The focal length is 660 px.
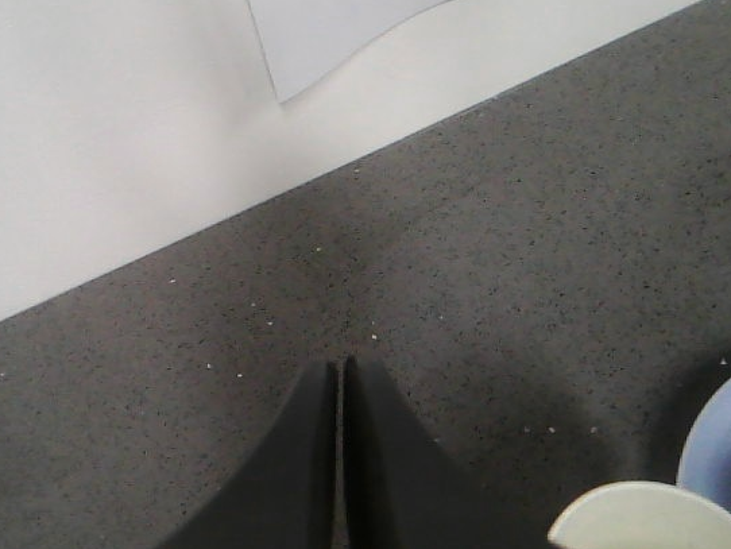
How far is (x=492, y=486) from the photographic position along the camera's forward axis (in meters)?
0.400

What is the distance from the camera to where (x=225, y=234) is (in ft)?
1.727

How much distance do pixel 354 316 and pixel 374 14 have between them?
0.680ft

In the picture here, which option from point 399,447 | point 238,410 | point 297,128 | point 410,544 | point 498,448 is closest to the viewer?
point 410,544

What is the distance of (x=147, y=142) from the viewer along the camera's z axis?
452 millimetres

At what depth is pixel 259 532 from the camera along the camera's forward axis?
69 millimetres

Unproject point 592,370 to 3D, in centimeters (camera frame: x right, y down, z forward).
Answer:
(14.1, 5.9, 42.6)

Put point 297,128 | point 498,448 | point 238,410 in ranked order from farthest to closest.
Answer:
point 297,128
point 238,410
point 498,448

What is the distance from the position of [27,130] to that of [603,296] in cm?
38.5

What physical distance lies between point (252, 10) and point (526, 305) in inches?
10.17

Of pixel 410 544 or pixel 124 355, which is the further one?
pixel 124 355

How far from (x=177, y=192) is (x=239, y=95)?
3.76 inches

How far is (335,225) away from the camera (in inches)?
20.27

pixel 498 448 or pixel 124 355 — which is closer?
pixel 498 448

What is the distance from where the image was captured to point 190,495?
0.424 meters

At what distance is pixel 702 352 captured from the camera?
42.2 centimetres

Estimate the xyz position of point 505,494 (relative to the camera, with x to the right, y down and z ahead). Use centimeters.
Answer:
(8.0, 12.6, 39.7)

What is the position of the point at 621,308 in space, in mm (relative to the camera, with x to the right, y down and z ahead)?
(166, 21, 444)

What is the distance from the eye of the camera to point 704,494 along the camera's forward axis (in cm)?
36.2

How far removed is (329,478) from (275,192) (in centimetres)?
47.0

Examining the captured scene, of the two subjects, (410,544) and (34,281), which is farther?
(34,281)

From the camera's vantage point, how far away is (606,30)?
553 mm

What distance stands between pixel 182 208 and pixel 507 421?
0.287 meters
